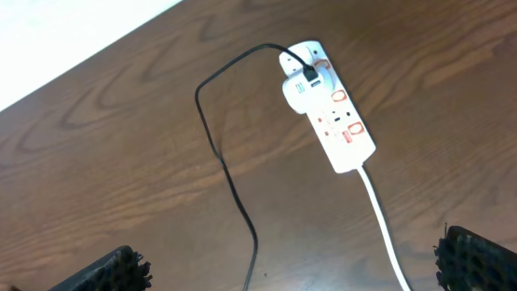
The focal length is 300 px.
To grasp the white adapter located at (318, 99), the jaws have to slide right.
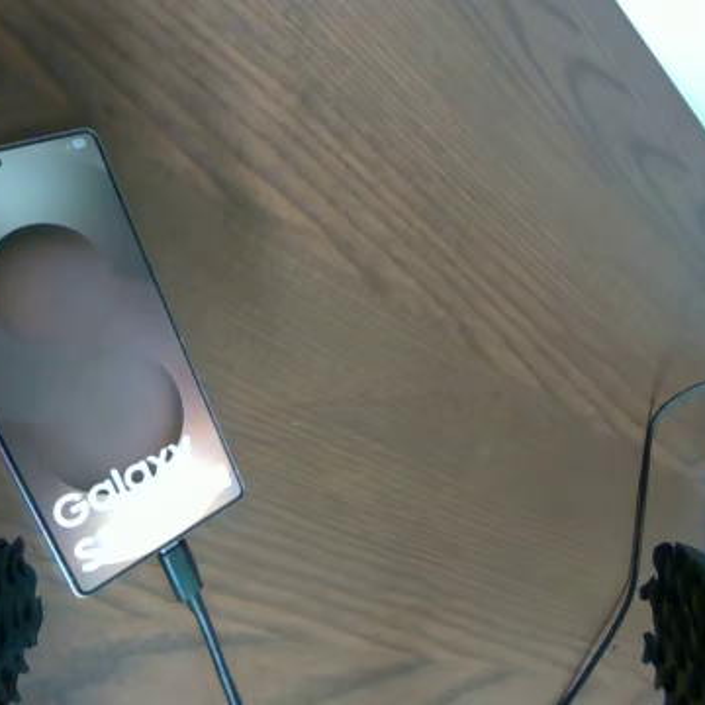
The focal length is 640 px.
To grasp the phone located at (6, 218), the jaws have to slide left.
